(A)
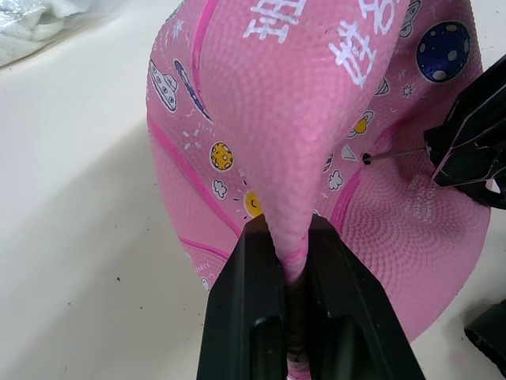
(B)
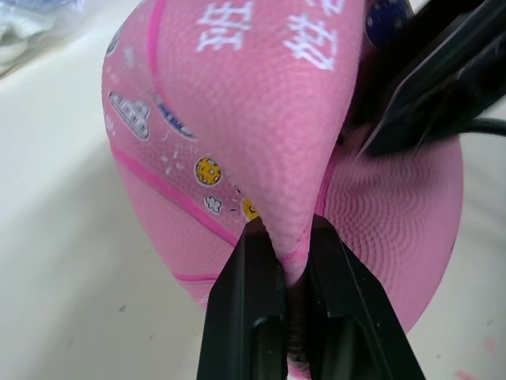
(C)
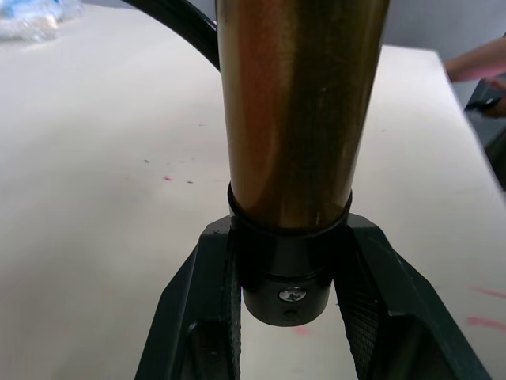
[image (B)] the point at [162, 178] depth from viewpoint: 12 centimeters.
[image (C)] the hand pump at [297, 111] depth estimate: 5 centimeters.
